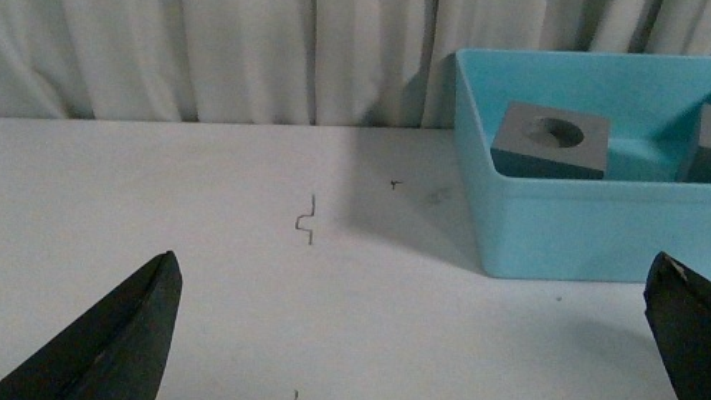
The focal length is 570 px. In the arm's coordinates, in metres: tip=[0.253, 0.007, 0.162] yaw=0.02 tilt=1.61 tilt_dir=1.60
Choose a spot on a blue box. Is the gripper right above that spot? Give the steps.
Blue box: pixel (565, 230)
Going straight down, the gripper lands: below the picture
Error right in the picture ≈ 0.157 m
Error up in the picture ≈ 0.261 m
Picture right, in the arm's axes = (cos(yaw), sin(yaw)) = (cos(0.02), sin(0.02)) = (1.000, 0.020)
Picture up, in the arm's axes = (-sin(yaw), cos(yaw)) = (-0.020, 1.000)
Move = error right × picture right + error up × picture up = 0.157 × (1.000, 0.020) + 0.261 × (-0.020, 1.000) = (0.152, 0.264) m
Target = tip + move = (0.253, 0.007) + (0.152, 0.264) = (0.405, 0.271) m
Length of the move = √(0.152² + 0.264²) = 0.305 m
Lined up (within 0.02 m)? 0.305 ≥ 0.02, so no
